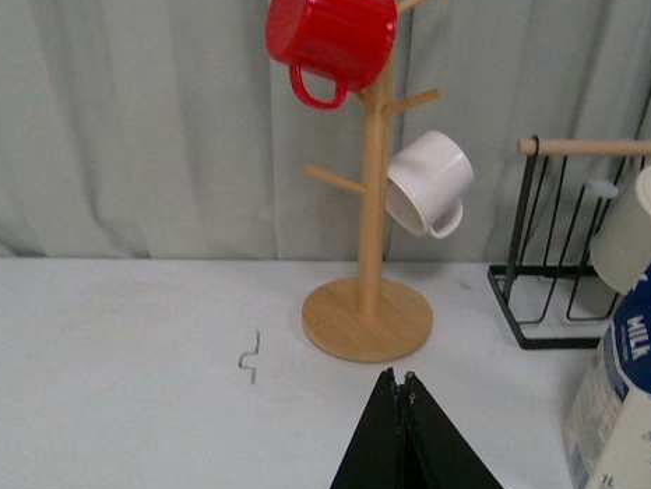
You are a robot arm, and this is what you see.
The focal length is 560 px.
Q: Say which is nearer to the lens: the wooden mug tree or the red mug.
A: red mug
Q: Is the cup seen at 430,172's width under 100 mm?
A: yes
